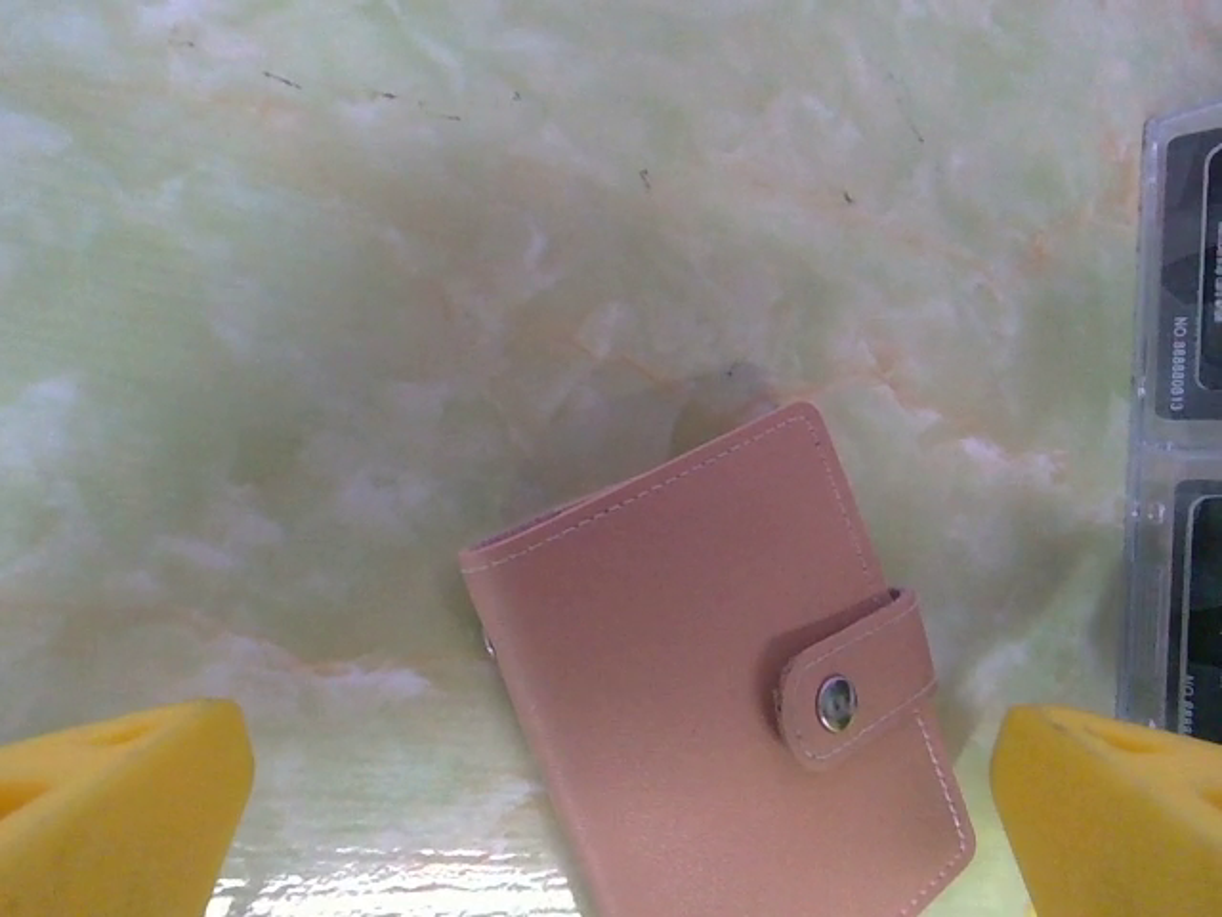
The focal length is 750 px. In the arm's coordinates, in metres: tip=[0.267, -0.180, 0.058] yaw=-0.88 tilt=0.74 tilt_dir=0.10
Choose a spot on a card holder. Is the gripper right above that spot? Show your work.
Card holder: pixel (716, 669)
Going straight down, the gripper lands at: (540, 655)
Gap right in the image ≈ 0.032 m
Gap up in the image ≈ -0.004 m
Image right, in the arm's axes = (cos(yaw), sin(yaw)) = (cos(-0.88), sin(-0.88)) = (0.637, -0.771)
Image up, in the arm's axes = (-sin(yaw), cos(yaw)) = (0.771, 0.637)
Move = gap right · image right + gap up · image up = 0.032 · (0.637, -0.771) + (-0.004) · (0.771, 0.637) = (0.017, -0.027) m
Goal = tip + move = (0.267, -0.180) + (0.017, -0.027) = (0.284, -0.207) m
Length of the move = √(0.017² + (-0.027)²) = 0.032 m
Lined up (within 0.02 m)? 0.032 ≥ 0.02, so no
